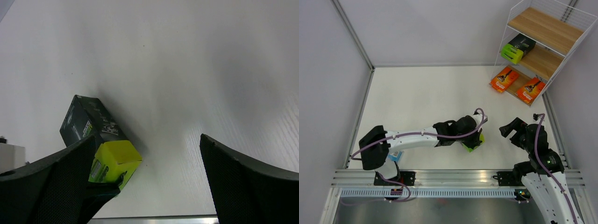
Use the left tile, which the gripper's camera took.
### What's the lateral misalignment of the box seen at x=100, y=140 relative to the jaws? (Unit: meters)
left by 0.072

### From the tips of the fingers, how far forward along the approach axis is the box seen at x=100, y=140? (Unit: meters)
0.070

